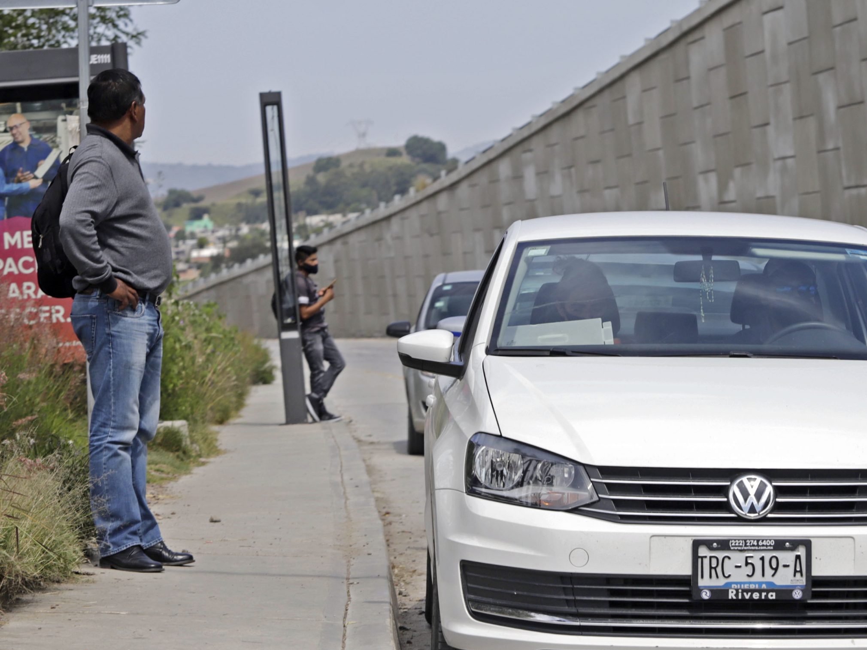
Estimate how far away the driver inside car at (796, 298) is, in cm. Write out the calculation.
Opposite edges: (782, 259), (794, 325)
Real size ≈ 25.8 cm
Size in pixels = √((794 − 782)² + (325 − 259)²) = 67 px
Focal length ≈ 2900 px
Distance = focal length × real size / size in pixels = 2900 × 25.8 / 67 = 1116.7 cm
